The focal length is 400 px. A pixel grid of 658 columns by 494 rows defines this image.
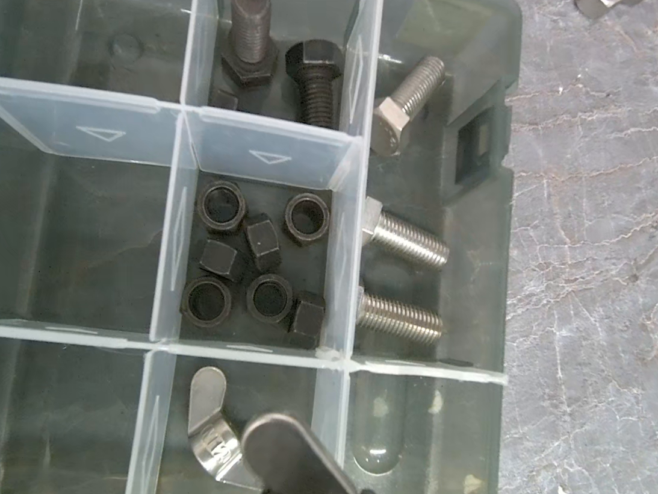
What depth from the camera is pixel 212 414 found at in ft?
0.549

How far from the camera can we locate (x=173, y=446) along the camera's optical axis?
0.543 feet

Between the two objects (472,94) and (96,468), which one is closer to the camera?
(96,468)

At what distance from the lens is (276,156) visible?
0.163 metres

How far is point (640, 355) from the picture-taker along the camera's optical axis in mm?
224

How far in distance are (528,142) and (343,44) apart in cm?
11.5

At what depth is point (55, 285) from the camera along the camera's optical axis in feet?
0.551

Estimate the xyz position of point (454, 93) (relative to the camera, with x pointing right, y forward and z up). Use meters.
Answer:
(0.064, 0.214, 0.073)

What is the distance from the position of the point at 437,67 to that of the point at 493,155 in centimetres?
5.8

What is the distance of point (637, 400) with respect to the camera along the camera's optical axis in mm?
219

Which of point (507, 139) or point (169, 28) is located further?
point (169, 28)

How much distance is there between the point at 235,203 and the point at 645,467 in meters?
0.250

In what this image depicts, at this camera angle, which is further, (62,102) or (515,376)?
(515,376)

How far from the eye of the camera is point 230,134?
14.7 cm

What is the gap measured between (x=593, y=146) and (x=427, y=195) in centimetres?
10.8

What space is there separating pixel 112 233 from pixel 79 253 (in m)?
0.016

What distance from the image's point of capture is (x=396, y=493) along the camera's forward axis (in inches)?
7.27

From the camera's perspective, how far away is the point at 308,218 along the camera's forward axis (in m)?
0.193

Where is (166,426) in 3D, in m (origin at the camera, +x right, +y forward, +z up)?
(-0.069, 0.166, -0.072)

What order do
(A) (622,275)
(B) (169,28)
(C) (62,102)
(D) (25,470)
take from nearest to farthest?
(C) (62,102) < (D) (25,470) < (B) (169,28) < (A) (622,275)

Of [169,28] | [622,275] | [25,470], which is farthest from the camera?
[622,275]

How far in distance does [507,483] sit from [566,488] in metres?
0.034

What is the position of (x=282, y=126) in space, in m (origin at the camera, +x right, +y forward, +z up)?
(-0.016, 0.140, 0.038)
